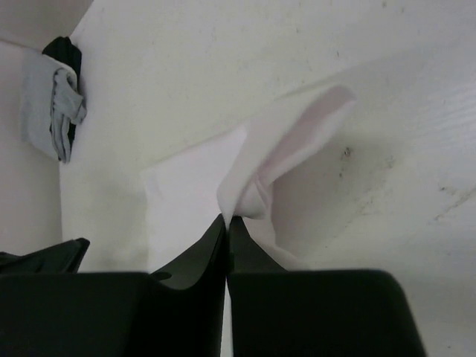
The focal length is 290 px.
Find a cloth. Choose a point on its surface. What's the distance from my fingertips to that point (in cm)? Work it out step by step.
Where the fingertips would meet: pixel (229, 219), depth ≈ 14.9 cm
Cloth: pixel (52, 104), depth ≈ 59.6 cm
Forward = object depth - fingertip depth = 59.6 - 14.9 = 44.7 cm
Right of the fingertips ≈ -38.0 cm
Down from the fingertips ≈ -17.7 cm
Straight-line distance = √(forward² + right² + down²) = √(44.7² + (-38.0)² + (-17.7)²) = 61.3 cm
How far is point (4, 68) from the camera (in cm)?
73.6
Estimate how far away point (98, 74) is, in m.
0.562
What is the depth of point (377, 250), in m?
0.211
